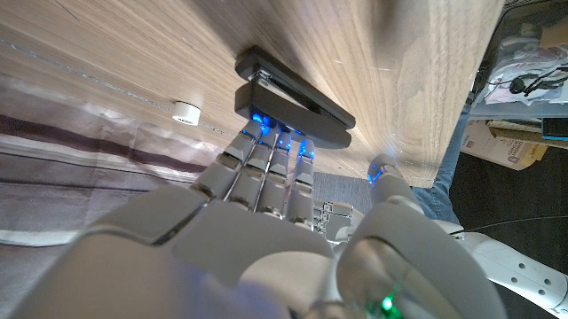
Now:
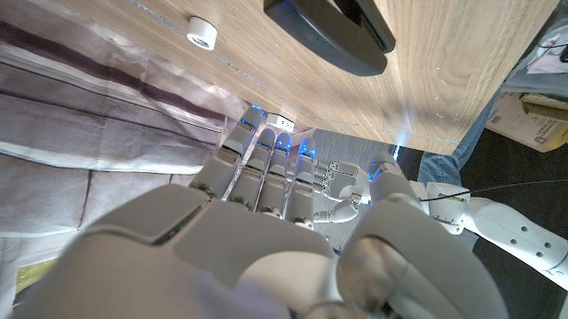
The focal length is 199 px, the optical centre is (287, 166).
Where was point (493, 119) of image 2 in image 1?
[467, 143]
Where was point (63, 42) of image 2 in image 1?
[55, 123]
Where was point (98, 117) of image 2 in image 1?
[84, 189]
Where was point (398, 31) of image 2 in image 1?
[353, 113]
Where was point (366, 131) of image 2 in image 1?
[349, 172]
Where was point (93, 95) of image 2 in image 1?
[82, 168]
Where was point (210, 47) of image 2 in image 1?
[194, 123]
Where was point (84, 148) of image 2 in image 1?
[68, 222]
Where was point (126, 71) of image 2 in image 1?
[116, 141]
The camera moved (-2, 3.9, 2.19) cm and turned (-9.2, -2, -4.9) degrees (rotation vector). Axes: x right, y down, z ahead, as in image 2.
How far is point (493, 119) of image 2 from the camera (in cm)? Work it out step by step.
Match in image 1: (467, 143)
Lens distortion: small
Without the rotation = (467, 143) rotated by (9.2, 2, 4.9) degrees = (488, 125)
Shift in y = 125 − 119 = 6 px, too small to triangulate
Depth ≈ 159.4 cm
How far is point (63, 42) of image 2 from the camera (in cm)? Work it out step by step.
Match in image 1: (55, 123)
Lens distortion: small, but non-square pixels can throw off triangulation
Depth ≈ 42.0 cm
